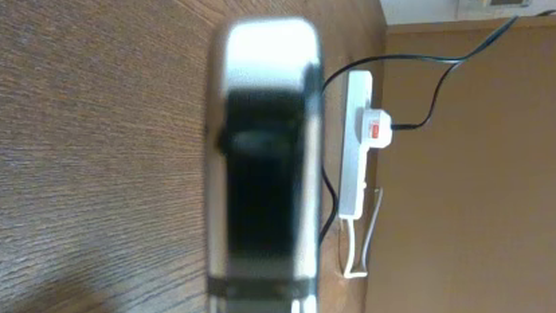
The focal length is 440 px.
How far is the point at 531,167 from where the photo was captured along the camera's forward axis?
875 mm

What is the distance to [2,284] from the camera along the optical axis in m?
0.13

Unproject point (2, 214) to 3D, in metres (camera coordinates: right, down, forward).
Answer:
(-0.084, 0.018, 0.130)

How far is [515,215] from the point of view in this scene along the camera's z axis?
2.880ft

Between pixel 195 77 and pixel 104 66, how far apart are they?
0.07 metres

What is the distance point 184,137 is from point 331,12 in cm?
33.2

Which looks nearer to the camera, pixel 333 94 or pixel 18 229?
pixel 18 229

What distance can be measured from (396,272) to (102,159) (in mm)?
891

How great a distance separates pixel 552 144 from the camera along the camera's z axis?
86.7 centimetres

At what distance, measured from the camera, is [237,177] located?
0.181 feet

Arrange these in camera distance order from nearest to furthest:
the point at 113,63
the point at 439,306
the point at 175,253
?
the point at 113,63 → the point at 175,253 → the point at 439,306

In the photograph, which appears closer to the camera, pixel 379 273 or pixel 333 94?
pixel 333 94

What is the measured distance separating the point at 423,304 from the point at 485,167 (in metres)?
0.32

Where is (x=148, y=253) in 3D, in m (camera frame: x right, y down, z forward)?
(-0.060, 0.045, 0.199)

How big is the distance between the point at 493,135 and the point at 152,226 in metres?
0.87

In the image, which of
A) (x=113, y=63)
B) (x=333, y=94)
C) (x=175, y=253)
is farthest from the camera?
(x=333, y=94)

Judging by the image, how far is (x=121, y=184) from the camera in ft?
0.59

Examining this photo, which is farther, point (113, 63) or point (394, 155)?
point (394, 155)

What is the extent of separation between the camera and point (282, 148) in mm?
55

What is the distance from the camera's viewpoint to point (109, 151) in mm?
174

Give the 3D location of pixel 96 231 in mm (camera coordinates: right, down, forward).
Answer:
(-71, 29, 167)

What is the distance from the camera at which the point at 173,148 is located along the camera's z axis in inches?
8.52

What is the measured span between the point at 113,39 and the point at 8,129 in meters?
0.06
